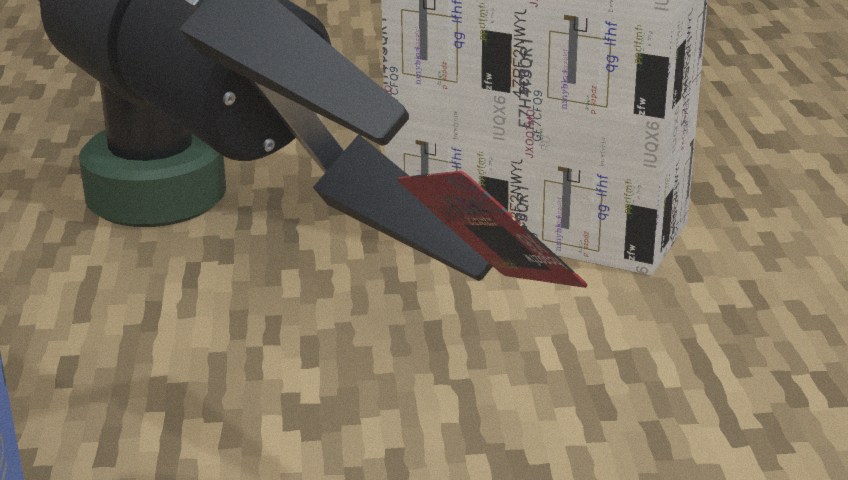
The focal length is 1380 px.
[request] Depth to the card at <489, 228>, please.
(A) 75 cm (B) 209 cm (C) 45 cm (D) 126 cm
[reply] C
[request] Estimate how far the card at <489, 228> lies from the surface at <193, 423> in the physical scene.
(A) 11 cm (B) 22 cm
[reply] B
[request] Would you say the surface at <170, 154> sits under 200 cm away from the camera?
(A) No (B) Yes
[reply] B
